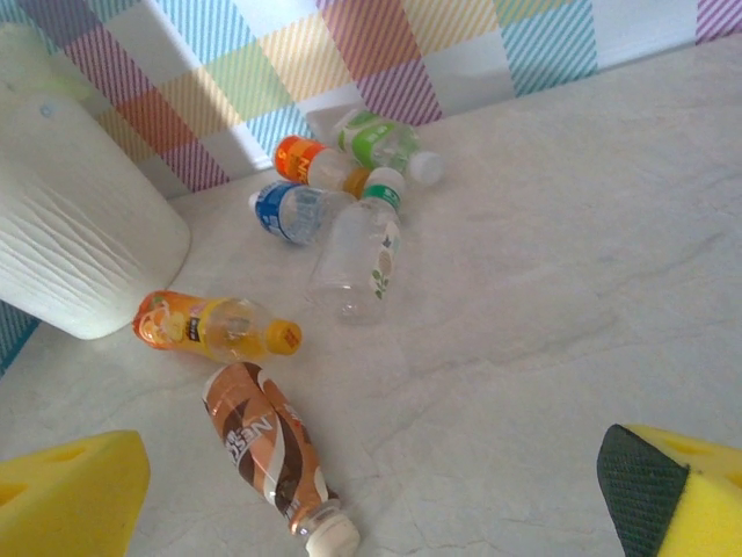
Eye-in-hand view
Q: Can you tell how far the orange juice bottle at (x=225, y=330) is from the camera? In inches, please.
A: Approx. 16.4 inches.
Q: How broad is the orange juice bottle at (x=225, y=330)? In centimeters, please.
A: Approx. 5.6 centimeters.
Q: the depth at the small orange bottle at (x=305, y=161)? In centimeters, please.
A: Approx. 52.8 centimeters.
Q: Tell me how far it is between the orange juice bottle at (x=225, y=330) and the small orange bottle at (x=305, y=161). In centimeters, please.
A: Approx. 22.2 centimeters.
